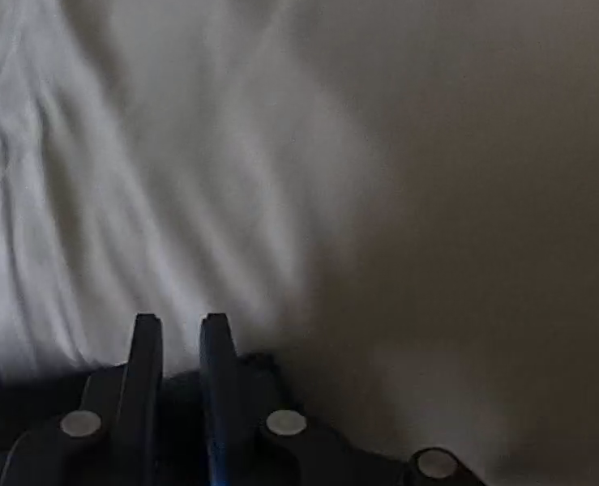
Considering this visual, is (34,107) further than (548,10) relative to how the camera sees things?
Yes

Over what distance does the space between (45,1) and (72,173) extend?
0.174m

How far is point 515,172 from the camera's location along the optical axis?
0.095m

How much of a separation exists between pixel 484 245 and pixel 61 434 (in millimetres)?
86

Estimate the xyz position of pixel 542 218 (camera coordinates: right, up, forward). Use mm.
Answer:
(49, 4, 90)

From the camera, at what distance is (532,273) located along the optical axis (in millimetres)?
91

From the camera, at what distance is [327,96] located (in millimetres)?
128

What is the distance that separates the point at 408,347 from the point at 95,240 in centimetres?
15.2

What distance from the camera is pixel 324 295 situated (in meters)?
0.123

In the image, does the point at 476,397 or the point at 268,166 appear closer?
the point at 476,397

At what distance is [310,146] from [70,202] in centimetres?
15.1

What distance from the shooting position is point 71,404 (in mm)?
194

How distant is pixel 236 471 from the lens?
7.4 cm

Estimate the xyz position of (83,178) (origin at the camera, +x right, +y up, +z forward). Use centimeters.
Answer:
(-10.2, 3.0, 21.9)

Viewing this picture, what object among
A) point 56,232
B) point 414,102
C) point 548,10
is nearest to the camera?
point 548,10

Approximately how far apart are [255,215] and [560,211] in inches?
3.32

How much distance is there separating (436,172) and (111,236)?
141 millimetres

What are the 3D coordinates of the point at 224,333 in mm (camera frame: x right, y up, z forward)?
(-17, -21, 114)

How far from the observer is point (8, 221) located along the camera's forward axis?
11.36 inches

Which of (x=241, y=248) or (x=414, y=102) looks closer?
(x=414, y=102)

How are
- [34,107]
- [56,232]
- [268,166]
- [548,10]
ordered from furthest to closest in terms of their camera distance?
[34,107] > [56,232] > [268,166] > [548,10]

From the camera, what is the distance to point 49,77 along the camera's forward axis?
0.272m

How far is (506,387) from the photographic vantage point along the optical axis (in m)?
0.091
